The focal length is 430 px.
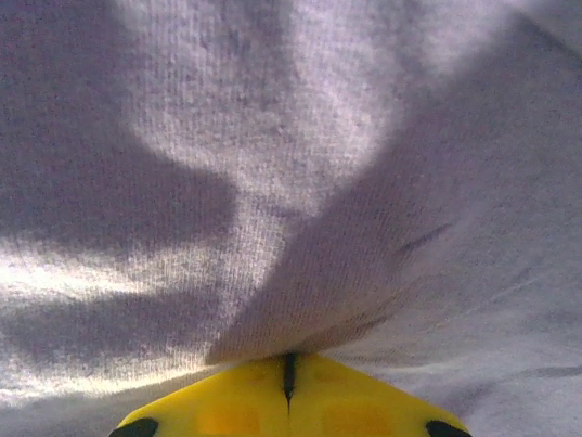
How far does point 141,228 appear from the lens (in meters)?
0.063

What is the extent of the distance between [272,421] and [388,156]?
4.3 centimetres

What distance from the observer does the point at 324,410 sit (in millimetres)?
68

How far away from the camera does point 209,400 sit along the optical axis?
0.070m

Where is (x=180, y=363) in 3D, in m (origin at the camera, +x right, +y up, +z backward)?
(-0.021, -0.028, -0.081)

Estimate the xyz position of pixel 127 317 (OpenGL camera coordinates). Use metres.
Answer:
(-0.029, -0.018, -0.075)

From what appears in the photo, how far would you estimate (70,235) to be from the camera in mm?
61

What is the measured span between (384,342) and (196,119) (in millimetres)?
62

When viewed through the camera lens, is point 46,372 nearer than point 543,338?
Yes

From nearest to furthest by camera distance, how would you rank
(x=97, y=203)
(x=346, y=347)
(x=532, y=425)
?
(x=97, y=203), (x=346, y=347), (x=532, y=425)

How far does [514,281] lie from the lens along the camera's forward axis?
0.086 meters

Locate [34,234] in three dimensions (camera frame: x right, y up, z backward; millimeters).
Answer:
(-37, -2, -60)

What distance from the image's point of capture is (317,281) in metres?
0.074

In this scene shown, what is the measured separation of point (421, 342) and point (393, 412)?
0.095ft

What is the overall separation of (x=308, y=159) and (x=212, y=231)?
19mm

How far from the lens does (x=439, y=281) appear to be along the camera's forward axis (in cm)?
8.3

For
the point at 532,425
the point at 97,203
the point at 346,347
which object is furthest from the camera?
the point at 532,425

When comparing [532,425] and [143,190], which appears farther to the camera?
[532,425]

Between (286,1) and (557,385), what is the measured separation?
12.3cm

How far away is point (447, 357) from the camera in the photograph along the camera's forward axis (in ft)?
0.320

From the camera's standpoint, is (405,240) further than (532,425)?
No

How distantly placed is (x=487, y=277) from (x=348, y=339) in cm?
3.0

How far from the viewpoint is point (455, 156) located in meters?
0.065
